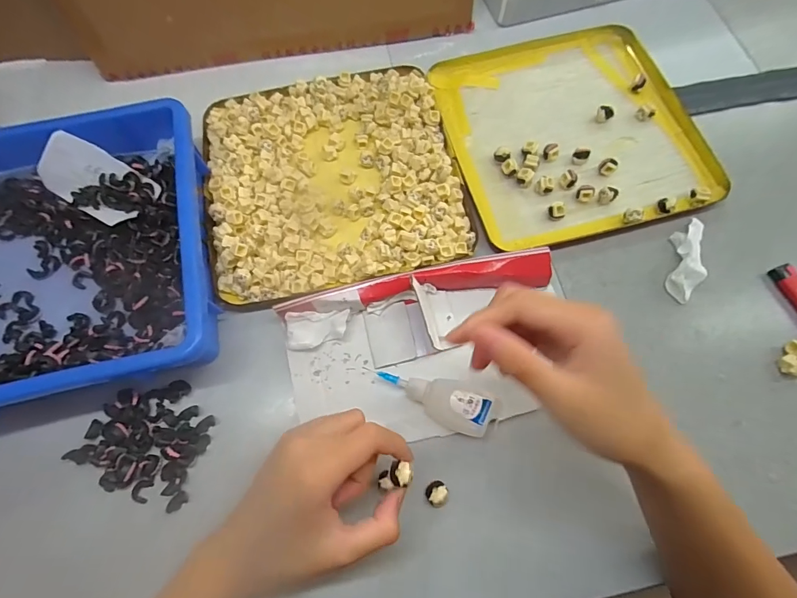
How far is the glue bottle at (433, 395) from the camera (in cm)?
31.7
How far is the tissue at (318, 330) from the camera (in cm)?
34.0
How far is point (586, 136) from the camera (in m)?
0.40
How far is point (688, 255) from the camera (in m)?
0.35
